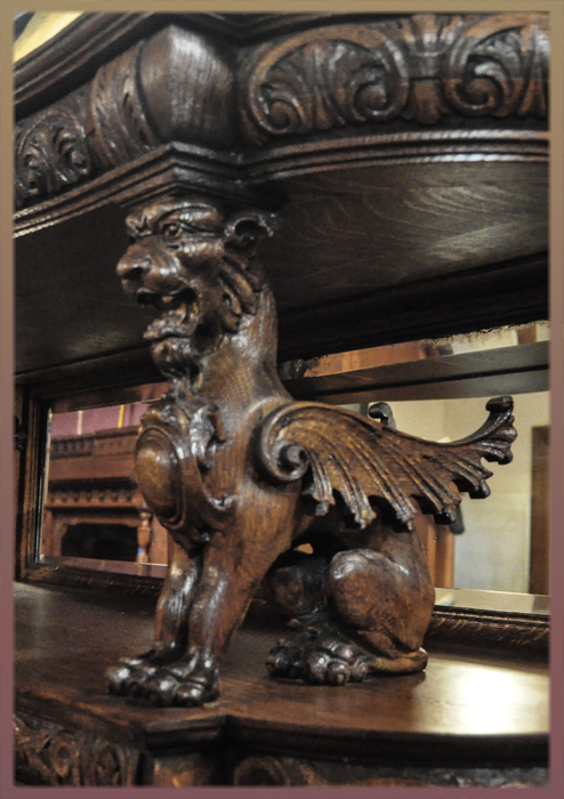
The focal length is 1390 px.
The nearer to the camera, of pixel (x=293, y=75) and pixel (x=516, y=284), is pixel (x=293, y=75).
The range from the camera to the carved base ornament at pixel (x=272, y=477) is 35.7 inches.
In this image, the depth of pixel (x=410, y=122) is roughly 33.0 inches.
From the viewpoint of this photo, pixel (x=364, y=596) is 36.9 inches away.
